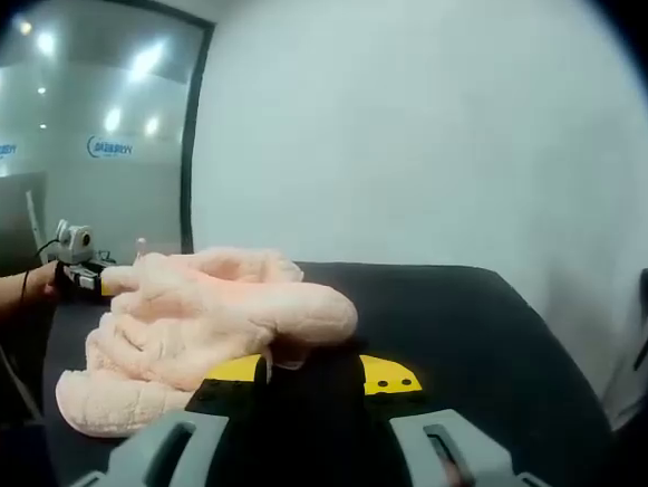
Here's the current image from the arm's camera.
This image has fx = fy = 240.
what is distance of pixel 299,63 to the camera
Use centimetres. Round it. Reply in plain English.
Along the camera's viewing axis, pixel 299,63 is 68 centimetres out.
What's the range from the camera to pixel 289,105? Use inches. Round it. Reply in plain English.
The camera sees pixel 289,105 at a depth of 29 inches.
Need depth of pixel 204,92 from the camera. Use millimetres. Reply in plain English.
From the viewpoint of this photo, pixel 204,92 is 994 millimetres away.
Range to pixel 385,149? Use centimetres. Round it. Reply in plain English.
From the viewpoint of this photo, pixel 385,149 is 59 centimetres away.
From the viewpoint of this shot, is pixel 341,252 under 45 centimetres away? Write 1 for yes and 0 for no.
0
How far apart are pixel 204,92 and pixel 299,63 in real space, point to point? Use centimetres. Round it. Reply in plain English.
Straight-line distance, pixel 204,92 to pixel 299,63: 68 centimetres.
